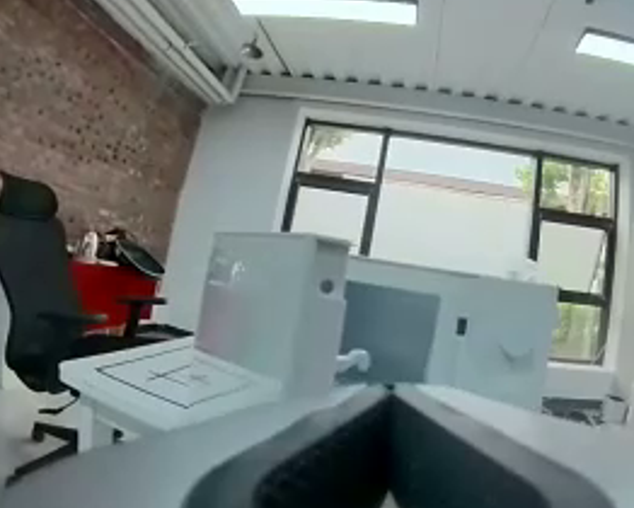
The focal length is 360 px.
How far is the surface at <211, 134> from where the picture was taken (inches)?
144.9 in
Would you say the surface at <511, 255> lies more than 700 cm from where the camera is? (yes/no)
No
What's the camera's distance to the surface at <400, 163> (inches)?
138.7 in
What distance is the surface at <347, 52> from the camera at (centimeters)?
283.7 cm
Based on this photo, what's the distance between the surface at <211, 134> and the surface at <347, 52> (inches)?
65.3 in
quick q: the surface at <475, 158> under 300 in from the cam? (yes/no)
Yes
